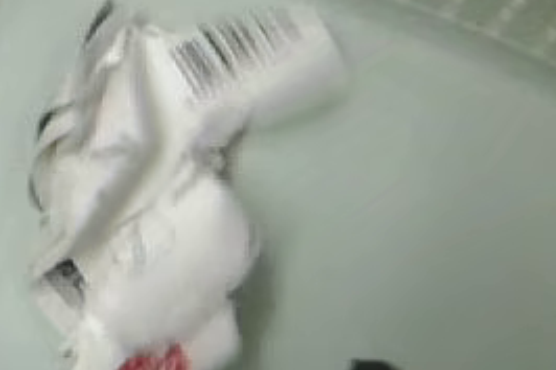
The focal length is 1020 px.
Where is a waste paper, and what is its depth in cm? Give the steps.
Position in the image: (153, 201)
Endpoints: (34, 146), (251, 229)
Span in pixels = √((251 - 34)² + (229 - 146)²) = 232 px
Actual span ≈ 4.7 cm
Depth = focal length × actual span / span in pixels = 1020 × 4.7 / 232 = 20.7 cm
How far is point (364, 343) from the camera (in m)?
0.21
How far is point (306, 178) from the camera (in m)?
0.22
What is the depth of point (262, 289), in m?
0.21
